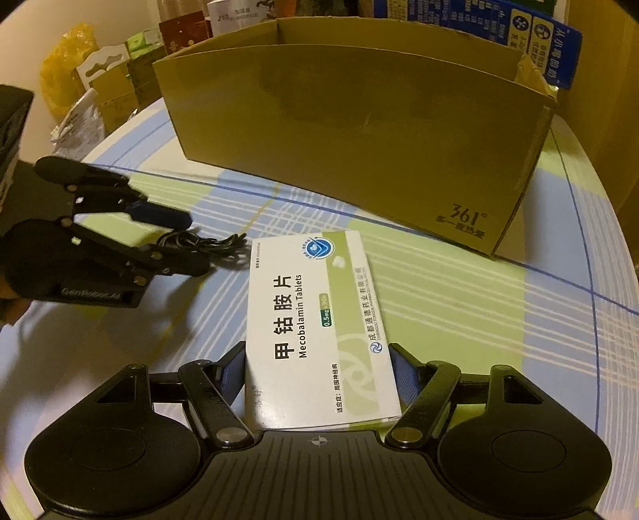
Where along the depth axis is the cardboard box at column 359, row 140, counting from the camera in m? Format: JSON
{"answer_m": 0.184}
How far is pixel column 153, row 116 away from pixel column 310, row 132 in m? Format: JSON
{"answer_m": 0.412}
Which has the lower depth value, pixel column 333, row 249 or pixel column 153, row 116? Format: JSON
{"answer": "pixel column 333, row 249"}
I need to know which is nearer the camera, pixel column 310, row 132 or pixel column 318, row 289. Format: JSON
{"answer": "pixel column 318, row 289"}
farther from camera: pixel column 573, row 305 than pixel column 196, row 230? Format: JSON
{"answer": false}
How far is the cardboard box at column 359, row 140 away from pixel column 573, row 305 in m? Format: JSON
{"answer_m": 0.204}
